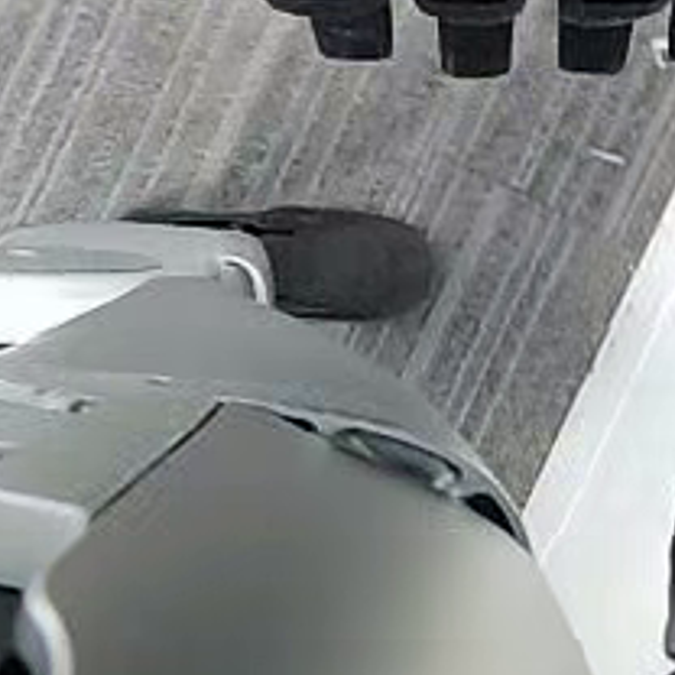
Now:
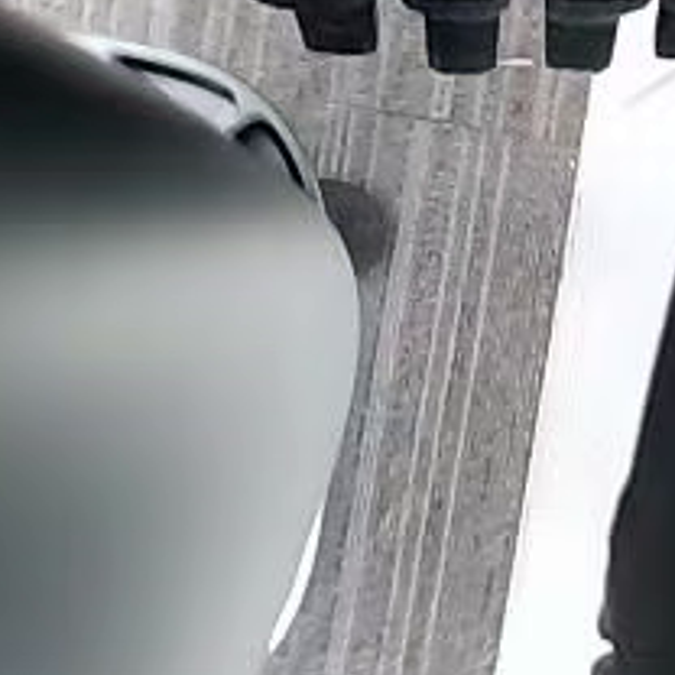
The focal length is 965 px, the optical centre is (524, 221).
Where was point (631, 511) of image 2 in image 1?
on the gripper
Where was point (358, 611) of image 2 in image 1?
hidden
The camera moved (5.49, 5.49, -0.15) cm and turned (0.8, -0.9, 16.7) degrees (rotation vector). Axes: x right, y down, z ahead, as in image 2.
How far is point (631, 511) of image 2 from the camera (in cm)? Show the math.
Match in image 1: it moves with the camera, so can't triangulate
Depth by eye ≈ 7.8 cm
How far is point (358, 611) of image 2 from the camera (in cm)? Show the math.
Match in image 1: hidden, so can't triangulate
Depth by eye ≈ 60.8 cm
